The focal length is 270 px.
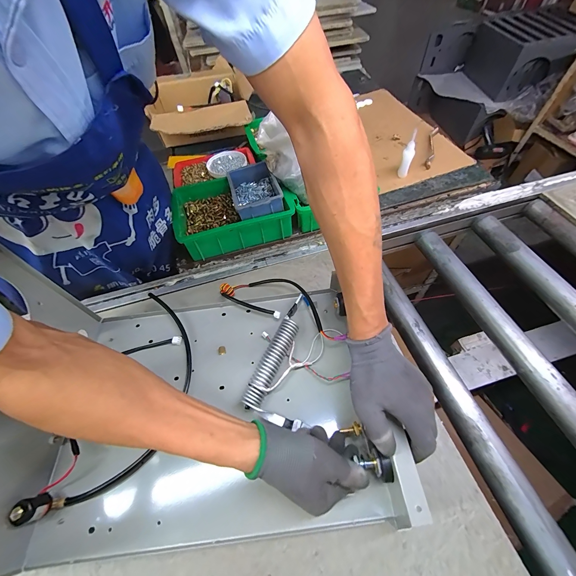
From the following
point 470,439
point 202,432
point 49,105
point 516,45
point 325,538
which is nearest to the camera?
point 49,105

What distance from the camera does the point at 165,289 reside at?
21.53 inches

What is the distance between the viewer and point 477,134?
1.672 meters

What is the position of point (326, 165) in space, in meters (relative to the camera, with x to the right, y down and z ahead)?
(0.038, -0.120, 0.259)

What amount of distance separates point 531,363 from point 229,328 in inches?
20.02

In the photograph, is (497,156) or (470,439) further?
(497,156)

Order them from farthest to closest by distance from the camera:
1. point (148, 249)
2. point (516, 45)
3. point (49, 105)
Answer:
point (516, 45) → point (148, 249) → point (49, 105)

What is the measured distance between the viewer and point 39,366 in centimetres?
23.4

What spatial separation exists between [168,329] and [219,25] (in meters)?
0.422

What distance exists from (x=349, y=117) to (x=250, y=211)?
31.0 cm

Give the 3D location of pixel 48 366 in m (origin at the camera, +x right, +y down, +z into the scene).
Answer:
(-0.214, 0.070, 0.237)

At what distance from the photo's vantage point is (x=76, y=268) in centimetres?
47.4

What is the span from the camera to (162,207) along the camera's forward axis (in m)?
0.509

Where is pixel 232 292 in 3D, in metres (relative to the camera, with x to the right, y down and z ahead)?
(-0.107, 0.010, 0.511)

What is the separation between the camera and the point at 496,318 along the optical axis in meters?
0.479

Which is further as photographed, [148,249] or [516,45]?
[516,45]

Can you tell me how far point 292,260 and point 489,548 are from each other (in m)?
0.498

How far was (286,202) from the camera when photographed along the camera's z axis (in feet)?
1.768

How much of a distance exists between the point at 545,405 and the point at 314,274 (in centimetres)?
43.1

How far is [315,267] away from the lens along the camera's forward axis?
552 mm

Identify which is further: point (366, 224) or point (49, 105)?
point (366, 224)

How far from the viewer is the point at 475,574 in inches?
11.56

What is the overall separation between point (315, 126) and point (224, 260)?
37.9 centimetres
